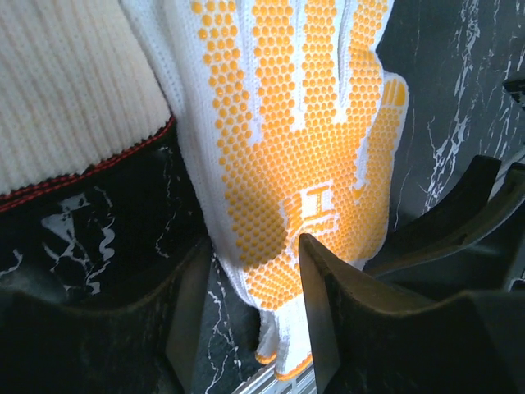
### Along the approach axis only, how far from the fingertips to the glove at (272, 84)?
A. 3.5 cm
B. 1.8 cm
A

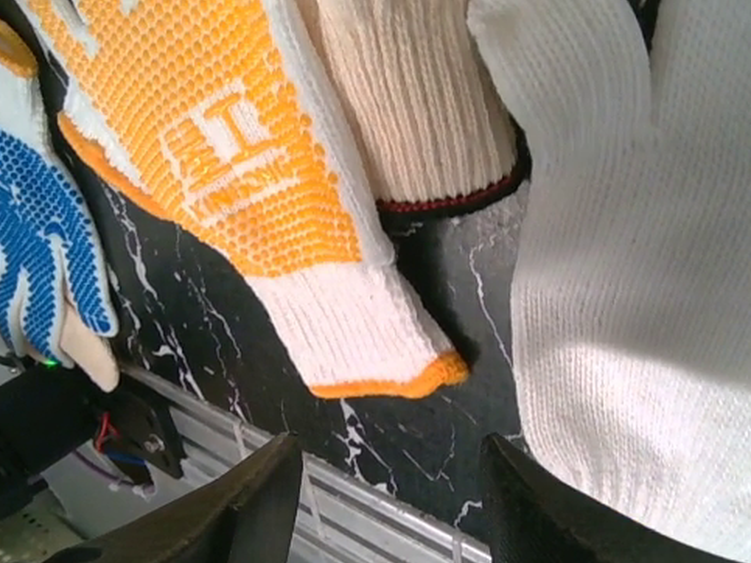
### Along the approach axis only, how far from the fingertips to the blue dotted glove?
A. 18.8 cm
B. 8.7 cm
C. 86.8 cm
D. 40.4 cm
A

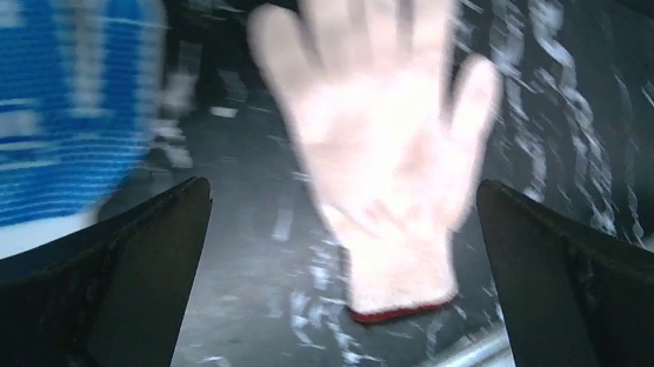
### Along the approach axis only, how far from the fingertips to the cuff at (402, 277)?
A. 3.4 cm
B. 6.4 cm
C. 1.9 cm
A

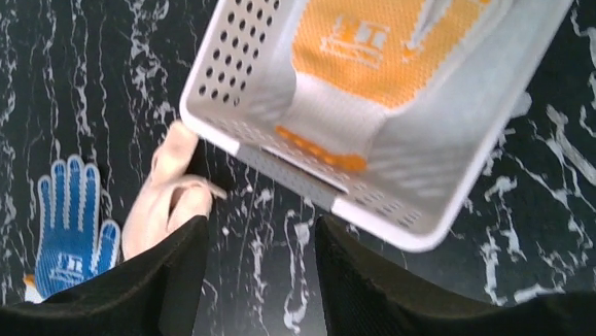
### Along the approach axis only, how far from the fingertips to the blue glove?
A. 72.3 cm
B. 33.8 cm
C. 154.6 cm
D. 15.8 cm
D

